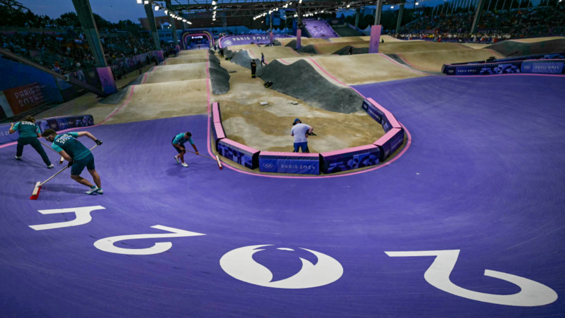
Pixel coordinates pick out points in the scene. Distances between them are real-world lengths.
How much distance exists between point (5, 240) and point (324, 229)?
5.87 metres

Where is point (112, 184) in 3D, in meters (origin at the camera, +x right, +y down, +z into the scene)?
(-5.15, 0.77, 7.37)

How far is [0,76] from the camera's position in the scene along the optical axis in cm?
1642

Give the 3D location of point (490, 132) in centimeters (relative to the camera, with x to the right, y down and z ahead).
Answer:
(822, -106, 964)

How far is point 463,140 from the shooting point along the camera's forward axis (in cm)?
936

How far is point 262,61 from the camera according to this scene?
1163 inches

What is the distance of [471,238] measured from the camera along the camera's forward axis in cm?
466

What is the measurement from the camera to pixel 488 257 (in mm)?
4051

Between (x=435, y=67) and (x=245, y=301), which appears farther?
(x=435, y=67)

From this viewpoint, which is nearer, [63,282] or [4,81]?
[63,282]

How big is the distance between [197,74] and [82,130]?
43.8ft

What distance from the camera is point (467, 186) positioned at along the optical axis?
6641mm

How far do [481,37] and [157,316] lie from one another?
171 ft

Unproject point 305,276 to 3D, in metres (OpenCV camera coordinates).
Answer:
(0.34, 1.76, 3.64)

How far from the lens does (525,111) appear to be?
34.7 feet

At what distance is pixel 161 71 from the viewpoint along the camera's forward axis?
79.7ft

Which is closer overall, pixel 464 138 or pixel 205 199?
pixel 205 199

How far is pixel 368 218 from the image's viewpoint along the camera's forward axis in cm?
568

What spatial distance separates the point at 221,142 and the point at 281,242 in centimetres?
562

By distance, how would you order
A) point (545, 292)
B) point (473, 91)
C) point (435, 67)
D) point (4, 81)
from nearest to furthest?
1. point (545, 292)
2. point (473, 91)
3. point (4, 81)
4. point (435, 67)

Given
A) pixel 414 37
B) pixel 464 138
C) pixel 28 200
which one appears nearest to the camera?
pixel 28 200

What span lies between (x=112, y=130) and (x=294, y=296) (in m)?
13.2

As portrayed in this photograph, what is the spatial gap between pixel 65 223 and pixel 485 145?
1246cm
